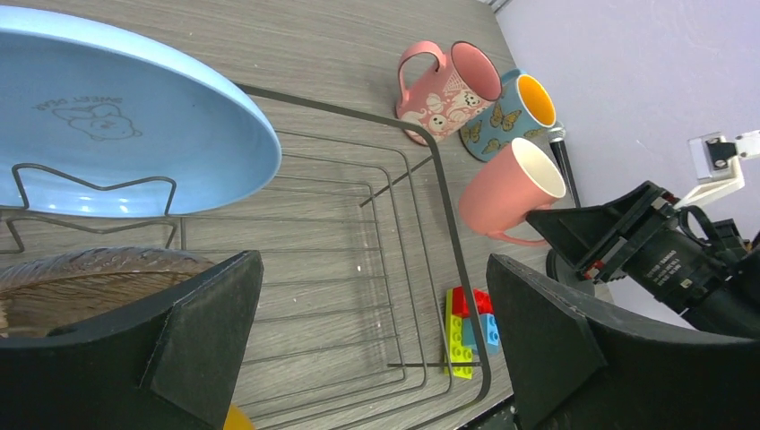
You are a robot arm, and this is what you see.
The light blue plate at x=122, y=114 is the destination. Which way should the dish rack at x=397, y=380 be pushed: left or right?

left

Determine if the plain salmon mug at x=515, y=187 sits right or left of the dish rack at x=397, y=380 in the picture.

right

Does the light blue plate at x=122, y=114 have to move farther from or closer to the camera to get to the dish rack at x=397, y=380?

farther

